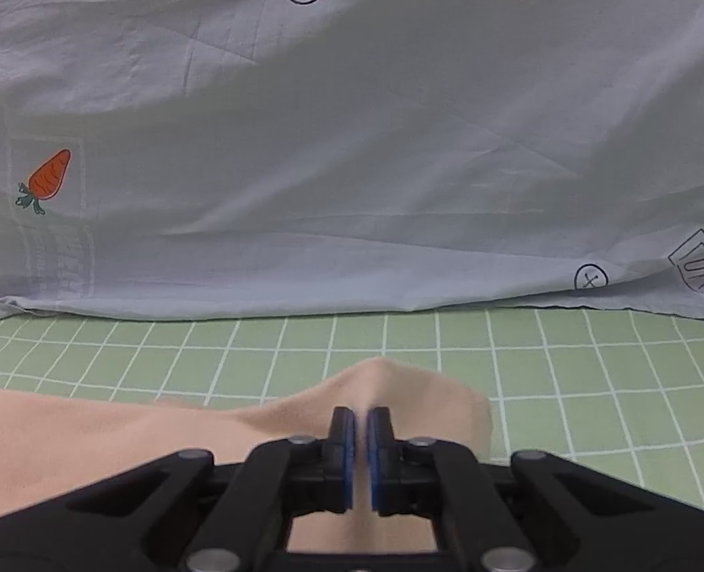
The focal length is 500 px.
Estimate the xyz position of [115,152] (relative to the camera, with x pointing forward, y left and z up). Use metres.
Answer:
(0.356, 0.187, 0.105)

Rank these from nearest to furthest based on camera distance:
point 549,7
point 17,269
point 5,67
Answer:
point 549,7
point 5,67
point 17,269

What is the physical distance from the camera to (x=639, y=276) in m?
0.350

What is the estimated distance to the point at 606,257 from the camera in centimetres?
35.4

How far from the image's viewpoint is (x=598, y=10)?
0.263m

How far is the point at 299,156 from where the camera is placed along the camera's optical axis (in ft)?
1.175

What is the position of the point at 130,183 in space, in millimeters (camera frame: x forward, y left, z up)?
(374, 179, 83)

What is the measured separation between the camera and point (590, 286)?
357mm

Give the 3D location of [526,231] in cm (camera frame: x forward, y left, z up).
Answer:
(36.0, -13.0, 4.1)

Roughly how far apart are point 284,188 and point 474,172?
0.463ft

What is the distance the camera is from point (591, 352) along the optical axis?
12.73 inches

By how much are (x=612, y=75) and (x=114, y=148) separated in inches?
14.45

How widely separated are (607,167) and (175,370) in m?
0.343

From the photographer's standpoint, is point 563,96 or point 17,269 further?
point 17,269

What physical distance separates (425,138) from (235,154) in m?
0.139

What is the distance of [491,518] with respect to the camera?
0.064m

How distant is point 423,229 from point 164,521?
0.332 meters

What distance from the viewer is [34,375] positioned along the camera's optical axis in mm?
351

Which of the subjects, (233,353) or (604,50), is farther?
(233,353)

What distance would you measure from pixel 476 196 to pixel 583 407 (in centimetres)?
16.7

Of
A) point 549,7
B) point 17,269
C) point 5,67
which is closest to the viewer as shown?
point 549,7

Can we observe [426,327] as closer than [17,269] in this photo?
Yes

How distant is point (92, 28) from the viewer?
0.298 m
